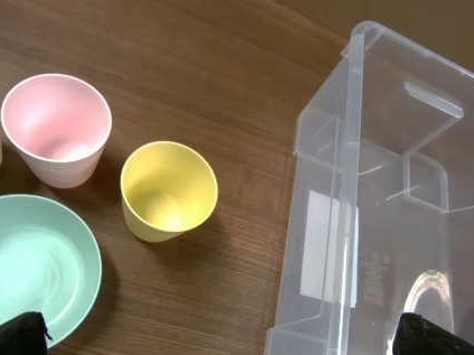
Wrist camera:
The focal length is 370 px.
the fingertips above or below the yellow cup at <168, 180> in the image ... Below.
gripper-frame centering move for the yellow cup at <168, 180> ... 5.1 centimeters to the left; 6.2 centimeters down.
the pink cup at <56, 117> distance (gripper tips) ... 29.1 centimeters.
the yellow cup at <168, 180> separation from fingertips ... 26.1 centimeters.
